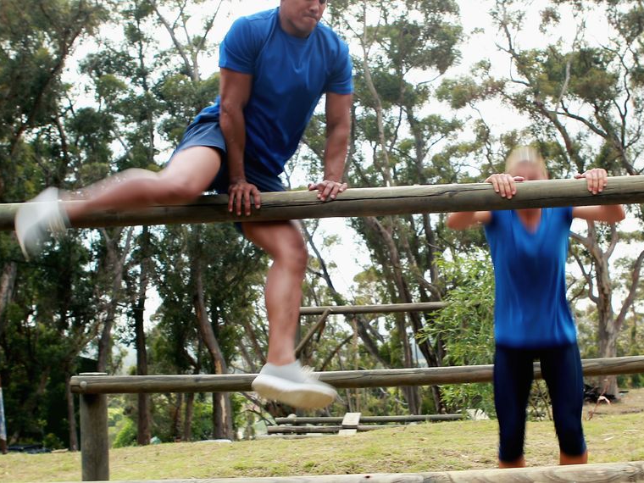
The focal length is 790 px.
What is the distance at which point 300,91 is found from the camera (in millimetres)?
2957

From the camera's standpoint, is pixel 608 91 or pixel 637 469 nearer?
pixel 637 469

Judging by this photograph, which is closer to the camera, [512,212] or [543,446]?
[512,212]

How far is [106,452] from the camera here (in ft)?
14.5

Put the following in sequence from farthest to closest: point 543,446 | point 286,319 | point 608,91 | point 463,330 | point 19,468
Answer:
point 608,91, point 463,330, point 19,468, point 543,446, point 286,319

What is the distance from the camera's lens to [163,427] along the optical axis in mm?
26274

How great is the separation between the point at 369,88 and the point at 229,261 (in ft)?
20.2

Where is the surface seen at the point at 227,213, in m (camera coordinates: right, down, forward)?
(-0.33, -0.10, 2.79)

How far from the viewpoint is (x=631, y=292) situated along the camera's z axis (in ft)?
67.7

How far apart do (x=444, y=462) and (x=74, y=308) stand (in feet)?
58.0

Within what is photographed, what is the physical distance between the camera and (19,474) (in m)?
6.47

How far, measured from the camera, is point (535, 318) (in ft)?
9.40

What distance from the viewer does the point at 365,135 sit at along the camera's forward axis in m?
22.2

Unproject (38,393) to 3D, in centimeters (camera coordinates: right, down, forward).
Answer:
(-755, 406, 2156)

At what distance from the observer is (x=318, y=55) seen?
300 cm

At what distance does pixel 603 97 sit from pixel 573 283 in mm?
4953

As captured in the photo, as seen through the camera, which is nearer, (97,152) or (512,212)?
(512,212)

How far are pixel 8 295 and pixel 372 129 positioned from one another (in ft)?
33.9

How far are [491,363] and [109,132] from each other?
15.7m

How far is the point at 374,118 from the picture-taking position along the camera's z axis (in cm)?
2214

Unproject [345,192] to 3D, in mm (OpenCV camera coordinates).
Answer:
(81, -169, 2723)

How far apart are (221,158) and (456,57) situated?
19.7m

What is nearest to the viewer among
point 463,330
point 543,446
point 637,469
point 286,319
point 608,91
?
point 637,469
